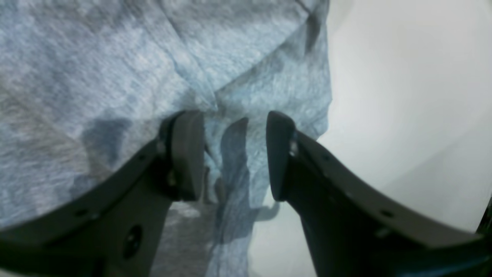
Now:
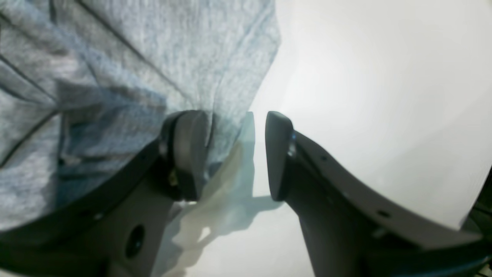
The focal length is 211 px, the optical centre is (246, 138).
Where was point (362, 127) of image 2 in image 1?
[370, 151]
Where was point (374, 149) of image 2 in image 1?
[382, 172]
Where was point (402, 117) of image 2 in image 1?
[406, 144]
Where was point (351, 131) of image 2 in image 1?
[361, 155]
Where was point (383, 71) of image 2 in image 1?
[386, 106]
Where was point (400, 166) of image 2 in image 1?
[407, 189]
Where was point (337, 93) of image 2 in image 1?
[347, 122]
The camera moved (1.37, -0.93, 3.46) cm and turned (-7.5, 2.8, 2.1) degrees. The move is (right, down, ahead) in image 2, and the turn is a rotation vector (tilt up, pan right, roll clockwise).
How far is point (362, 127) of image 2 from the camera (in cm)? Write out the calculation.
In image 1: (370, 151)
Lens distortion: small
With the camera's turn undone = (370, 151) rotated by (7.5, -2.8, -2.1) degrees = (357, 119)
Shift in y = 119 - 127 = -8 px, too small to triangulate
Depth by eye ~ 17.6 cm
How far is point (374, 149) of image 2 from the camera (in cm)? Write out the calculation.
In image 1: (382, 172)
Lens distortion: small
With the camera's turn undone = (382, 172) rotated by (7.5, -2.8, -2.1) degrees = (367, 139)
Shift in y = 139 - 149 = -10 px
Pixels from centre = 139 - 138 = 1 px
Depth = (focal length * move down - pixels from centre * move ahead) / shift = (211 * (-0.93) - 1 * 3.46) / (-10) = (-196.23 - 3.46) / (-10) = -199.69 / (-10) = 20.0 cm
